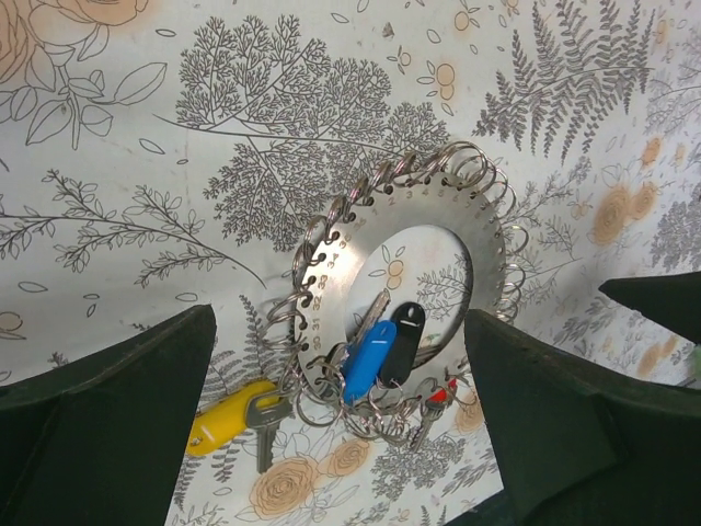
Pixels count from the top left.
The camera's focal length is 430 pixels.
[request] After the wrist spins the camera 180 degrees about its viewing axis, where does the yellow-headed key @ 222,422 appear, left or right? Answer in JSON.
[reply] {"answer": "right"}
[request] Is it wrong to say that the blue-headed key @ 376,345 sits left of the yellow-headed key @ 222,422 from the camera's point of view? Answer in JSON.
[reply] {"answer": "yes"}
